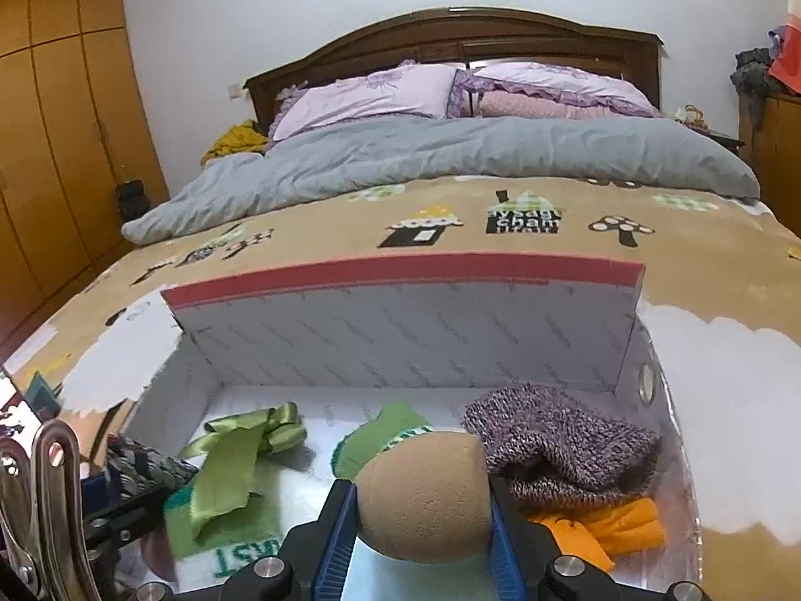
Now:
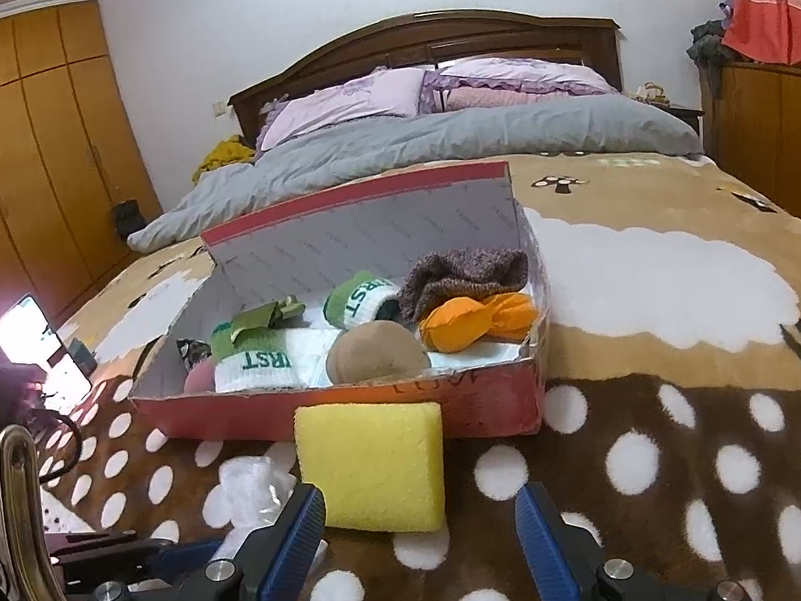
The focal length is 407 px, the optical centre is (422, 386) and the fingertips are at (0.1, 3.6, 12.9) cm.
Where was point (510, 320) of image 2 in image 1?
[624, 543]
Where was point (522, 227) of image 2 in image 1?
[644, 364]
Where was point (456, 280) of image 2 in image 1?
[561, 486]
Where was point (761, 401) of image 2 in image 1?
out of view
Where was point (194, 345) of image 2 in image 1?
[153, 469]
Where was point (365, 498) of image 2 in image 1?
out of view
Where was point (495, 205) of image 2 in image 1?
[606, 321]
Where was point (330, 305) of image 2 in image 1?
[345, 459]
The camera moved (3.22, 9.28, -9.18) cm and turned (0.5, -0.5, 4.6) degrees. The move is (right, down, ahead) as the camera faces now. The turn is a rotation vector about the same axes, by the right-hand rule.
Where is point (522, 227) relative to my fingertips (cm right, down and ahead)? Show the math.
In image 1: (644, 364)
Lens distortion: too large to triangulate
Estimated depth ~ 25.7 cm
Right of the camera ~ 6.9 cm
Down from the camera ~ -10.9 cm
From the fingertips = (right, down, depth) - fingertips = (6.9, -10.9, 25.7) - (0.1, 3.6, 12.9) = (6.8, -14.5, 12.8) cm
Between the fingers? no
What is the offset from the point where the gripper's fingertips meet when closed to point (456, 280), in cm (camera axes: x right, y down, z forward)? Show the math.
In image 1: (561, 486)
Lens distortion: small
Without the rotation = (561, 486) rotated by (-0.5, 0.5, -4.6) degrees = (573, 478)
Shift in y = 478 - 280 = 198 px
Pixels from centre = 478 - 386 = 92 px
Depth = (focal length * move down - pixels from centre * move ahead) / shift = (407 * 9.28 - 92 * (-9.18)) / 198 = (3776.96 - (-844.56)) / 198 = 4621.52 / 198 = 23.3 cm
Right of the camera = (x - centre x) * depth / focal length = (456 - 422) * 23.3 / 407 = 1.9 cm
Down from the camera = (y - centre y) * depth / focal length = (280 - 386) * 23.3 / 407 = -6.1 cm
From the fingertips = (right, down, depth) - fingertips = (1.9, -6.1, 23.3) - (0.1, 3.6, 12.9) = (1.8, -9.7, 10.4) cm
Between the fingers? no
